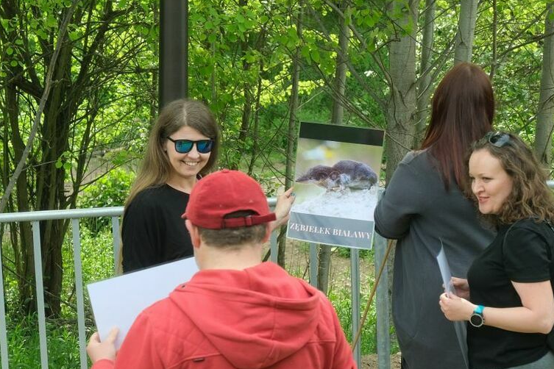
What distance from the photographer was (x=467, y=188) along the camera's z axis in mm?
3462

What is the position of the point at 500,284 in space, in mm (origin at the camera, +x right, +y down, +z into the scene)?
(771, 346, 3285)

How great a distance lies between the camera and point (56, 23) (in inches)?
344

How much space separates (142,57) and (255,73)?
2.00 m

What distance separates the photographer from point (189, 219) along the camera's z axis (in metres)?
2.33

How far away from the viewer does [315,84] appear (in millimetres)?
11490

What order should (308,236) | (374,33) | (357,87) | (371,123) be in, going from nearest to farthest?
(308,236), (374,33), (371,123), (357,87)

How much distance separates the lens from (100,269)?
37.5 feet

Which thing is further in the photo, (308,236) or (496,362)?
(308,236)

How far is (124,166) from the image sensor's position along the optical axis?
40.2ft

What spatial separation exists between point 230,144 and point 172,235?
7.89m

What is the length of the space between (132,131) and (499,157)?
9.54 metres

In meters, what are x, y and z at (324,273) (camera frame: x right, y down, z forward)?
(0.54, 1.01, 10.84)

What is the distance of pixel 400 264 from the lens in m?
3.74

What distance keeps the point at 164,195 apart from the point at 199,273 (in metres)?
1.23

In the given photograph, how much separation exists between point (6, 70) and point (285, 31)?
12.7 ft

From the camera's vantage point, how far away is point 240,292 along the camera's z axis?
7.22 feet

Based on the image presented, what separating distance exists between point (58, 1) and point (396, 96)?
3.50 m

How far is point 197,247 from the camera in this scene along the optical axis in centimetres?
233

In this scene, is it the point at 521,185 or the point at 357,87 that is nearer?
the point at 521,185

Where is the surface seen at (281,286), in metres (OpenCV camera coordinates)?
(0.01, 0.24, 2.27)

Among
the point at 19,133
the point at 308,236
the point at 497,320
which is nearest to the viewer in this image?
the point at 497,320
